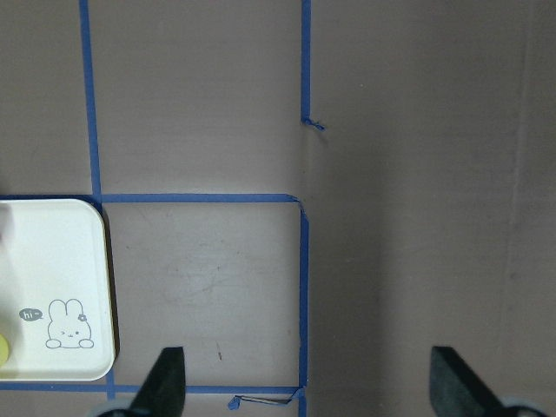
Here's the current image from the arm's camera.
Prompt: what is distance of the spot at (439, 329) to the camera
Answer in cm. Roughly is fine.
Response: The camera is 48 cm from the spot at (439, 329).

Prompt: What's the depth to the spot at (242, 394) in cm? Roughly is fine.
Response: Roughly 50 cm from the viewpoint.

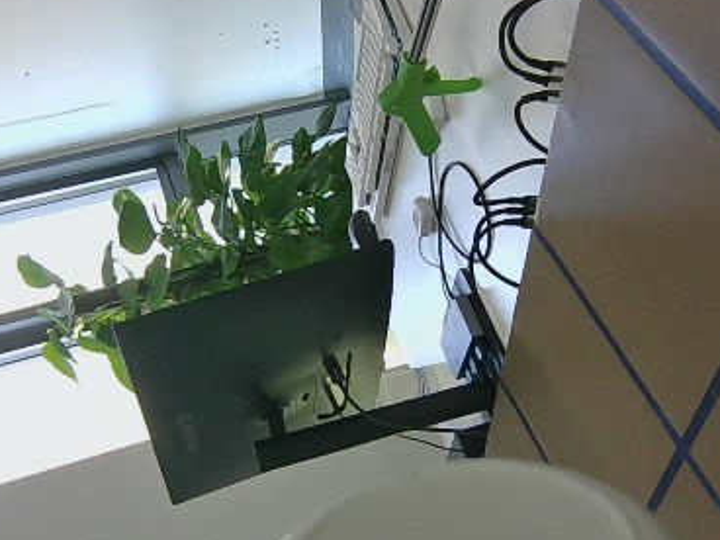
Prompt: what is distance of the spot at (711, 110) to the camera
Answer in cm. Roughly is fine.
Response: The camera is 53 cm from the spot at (711, 110).

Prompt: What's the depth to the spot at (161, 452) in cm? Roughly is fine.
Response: Roughly 115 cm from the viewpoint.

